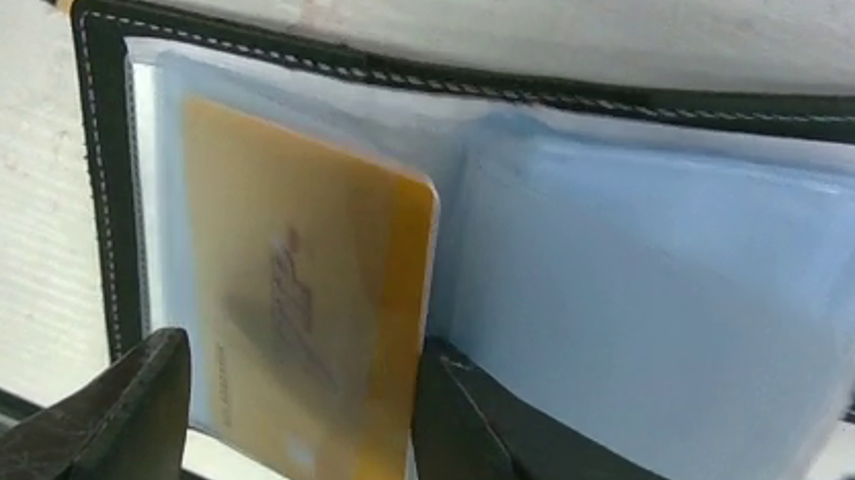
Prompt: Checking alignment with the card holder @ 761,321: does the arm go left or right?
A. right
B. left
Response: A

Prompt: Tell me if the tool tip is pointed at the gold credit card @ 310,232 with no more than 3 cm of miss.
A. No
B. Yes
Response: B

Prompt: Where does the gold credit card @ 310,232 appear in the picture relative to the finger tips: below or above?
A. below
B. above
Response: B

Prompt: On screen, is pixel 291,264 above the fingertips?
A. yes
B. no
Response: A

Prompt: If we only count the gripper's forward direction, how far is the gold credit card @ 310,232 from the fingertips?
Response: 1.1 cm.

